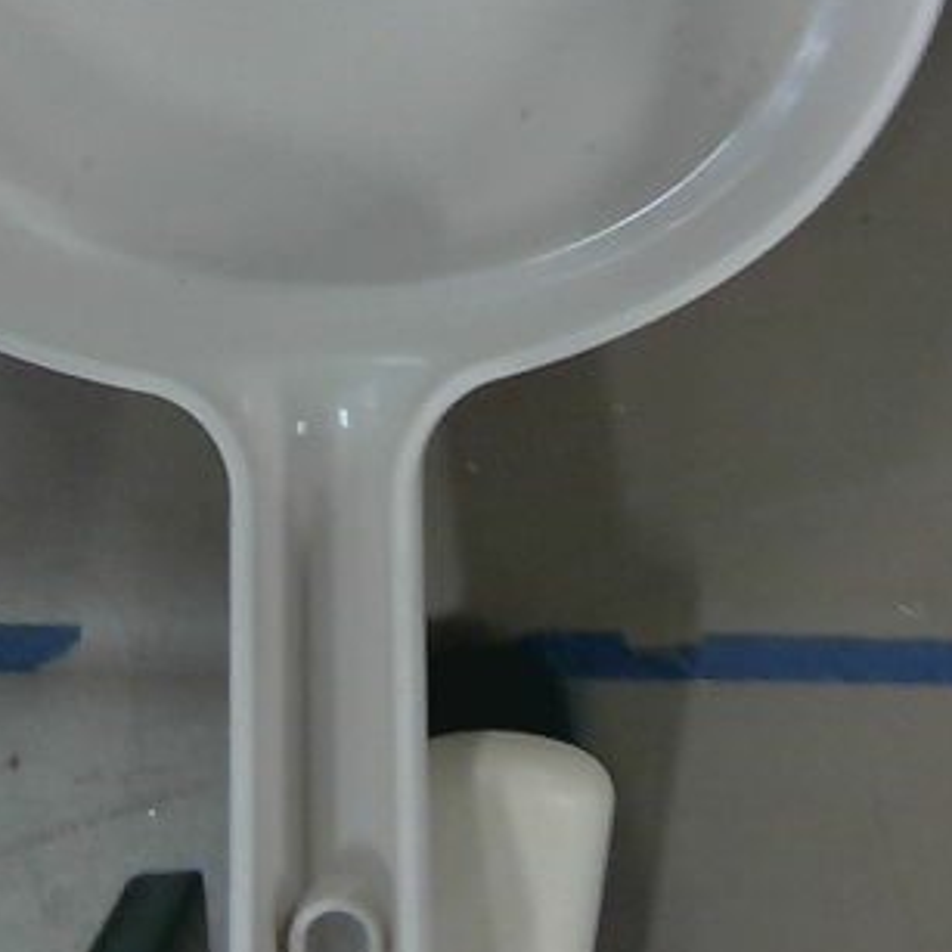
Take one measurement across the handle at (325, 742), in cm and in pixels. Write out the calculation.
Physical size ~ 3.1 cm
Opposite edges: (231, 742), (423, 742)
Size in the image = 423 - 231 = 192 px
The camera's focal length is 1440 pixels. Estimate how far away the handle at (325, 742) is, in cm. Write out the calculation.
Distance from the camera = focal length * physical size / size in the image = 1440 * 3.1 / 192 = 23.2 cm
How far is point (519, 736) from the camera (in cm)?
26.6
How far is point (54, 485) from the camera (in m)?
0.30
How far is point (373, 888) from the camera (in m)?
0.23
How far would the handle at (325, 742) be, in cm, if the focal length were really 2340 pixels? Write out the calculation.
Distance from the camera = focal length * physical size / size in the image = 2340 * 3.1 / 192 = 37.8 cm
